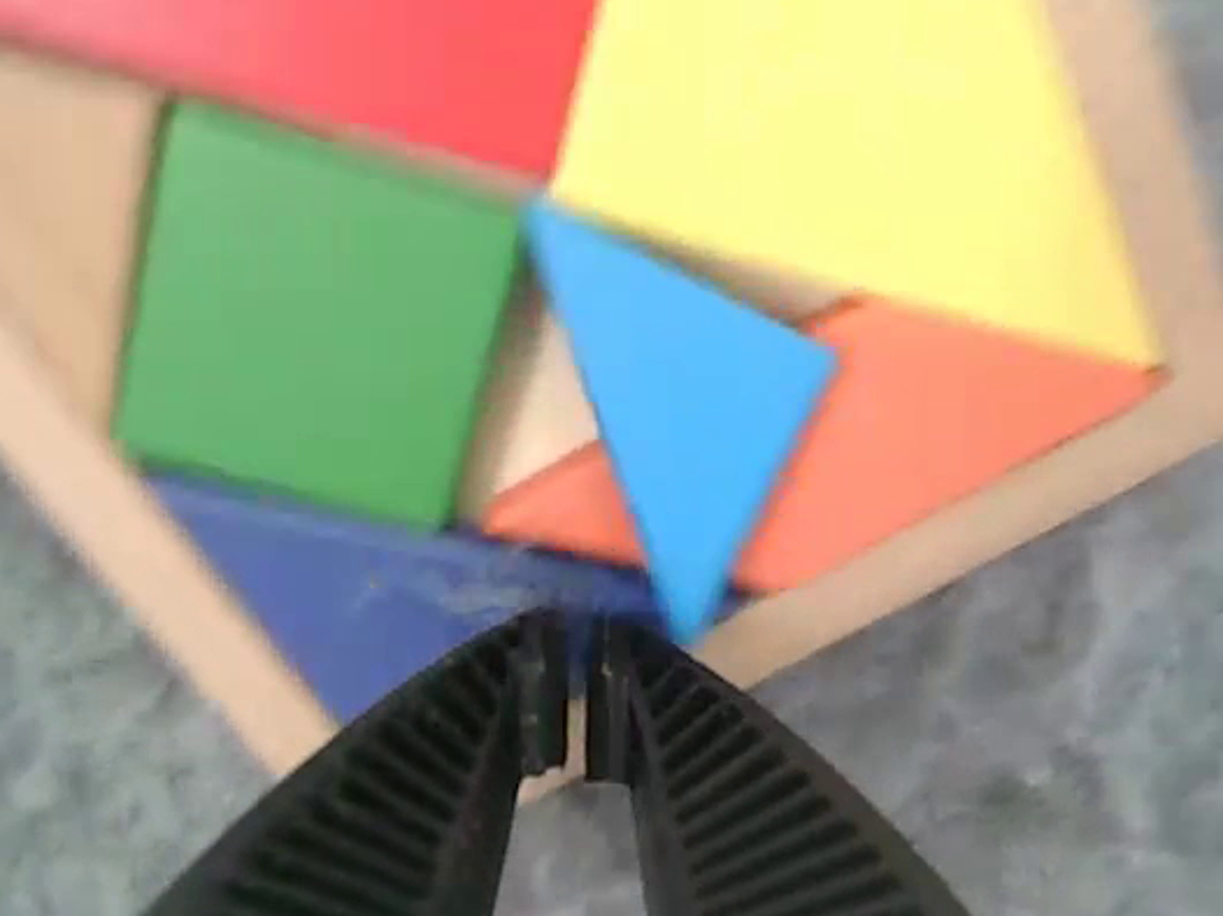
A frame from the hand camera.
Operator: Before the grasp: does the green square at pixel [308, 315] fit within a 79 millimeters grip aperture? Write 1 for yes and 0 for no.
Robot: 1
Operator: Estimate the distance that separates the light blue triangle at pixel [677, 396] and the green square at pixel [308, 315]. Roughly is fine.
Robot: 38 millimeters
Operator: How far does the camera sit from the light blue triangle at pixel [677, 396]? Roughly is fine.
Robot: 108 millimeters
